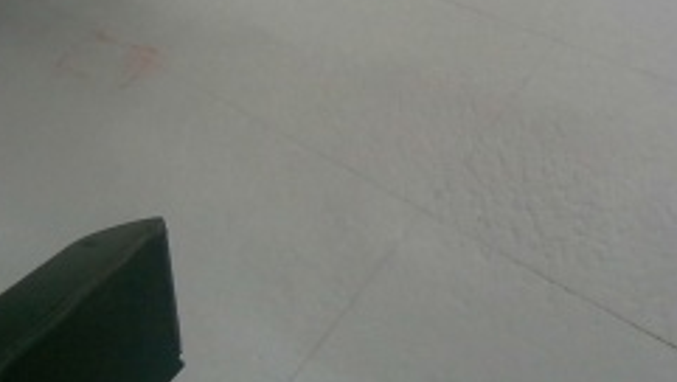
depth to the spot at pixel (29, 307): 7.0 cm
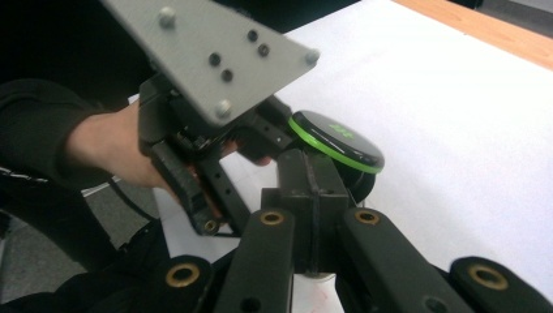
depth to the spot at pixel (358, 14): 50.8 cm
